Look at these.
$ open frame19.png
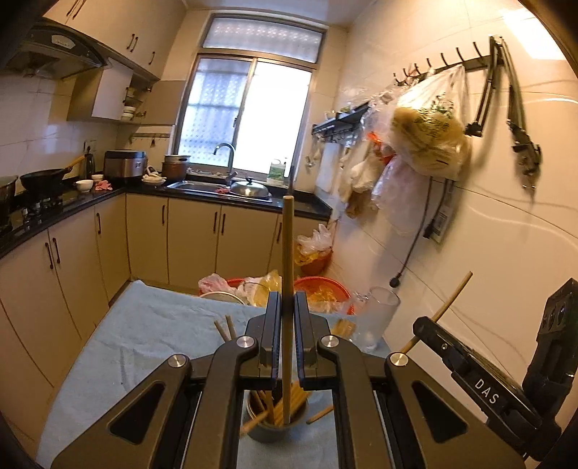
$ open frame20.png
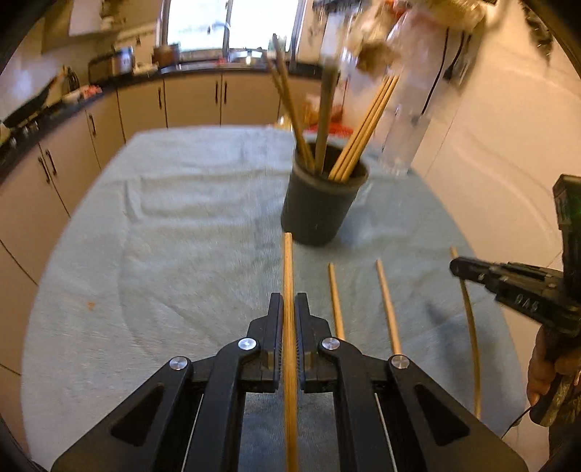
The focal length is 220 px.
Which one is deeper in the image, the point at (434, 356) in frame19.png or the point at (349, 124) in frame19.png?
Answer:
The point at (349, 124) in frame19.png.
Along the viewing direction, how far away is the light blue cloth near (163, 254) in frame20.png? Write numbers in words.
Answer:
Two hundred twenty-one millimetres.
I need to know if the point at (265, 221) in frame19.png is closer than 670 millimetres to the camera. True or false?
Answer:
False.
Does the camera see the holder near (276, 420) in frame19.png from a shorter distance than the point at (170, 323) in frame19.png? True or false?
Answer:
True.
